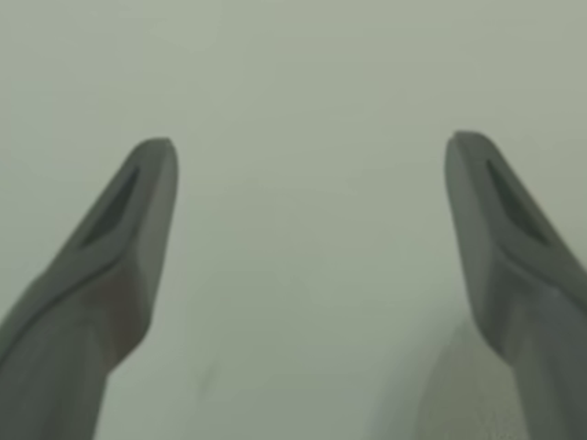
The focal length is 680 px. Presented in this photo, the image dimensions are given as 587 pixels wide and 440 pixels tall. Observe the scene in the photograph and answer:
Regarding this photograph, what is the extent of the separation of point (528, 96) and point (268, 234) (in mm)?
213

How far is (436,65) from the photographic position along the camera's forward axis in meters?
0.445

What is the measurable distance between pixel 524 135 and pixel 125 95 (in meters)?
0.280

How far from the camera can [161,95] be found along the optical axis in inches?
18.71

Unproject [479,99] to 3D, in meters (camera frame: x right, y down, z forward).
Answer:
(0.126, -0.082, 0.454)

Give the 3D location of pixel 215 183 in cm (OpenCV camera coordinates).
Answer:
(-5.7, -2.8, 50.8)

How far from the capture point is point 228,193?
0.511 meters

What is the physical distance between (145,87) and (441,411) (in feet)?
0.950

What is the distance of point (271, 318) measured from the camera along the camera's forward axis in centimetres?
56.9

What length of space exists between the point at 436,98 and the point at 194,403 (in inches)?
13.82

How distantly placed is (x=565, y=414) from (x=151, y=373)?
0.569m

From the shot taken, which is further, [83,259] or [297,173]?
[297,173]

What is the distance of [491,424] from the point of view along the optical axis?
1.241 ft

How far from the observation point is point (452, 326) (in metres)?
0.553

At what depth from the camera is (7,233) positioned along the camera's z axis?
1.801 feet

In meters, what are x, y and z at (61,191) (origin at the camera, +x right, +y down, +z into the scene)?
(-0.179, -0.023, 0.525)

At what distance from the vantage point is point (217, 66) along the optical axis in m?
0.460

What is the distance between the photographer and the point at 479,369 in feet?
1.369

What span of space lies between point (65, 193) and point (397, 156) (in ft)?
0.840
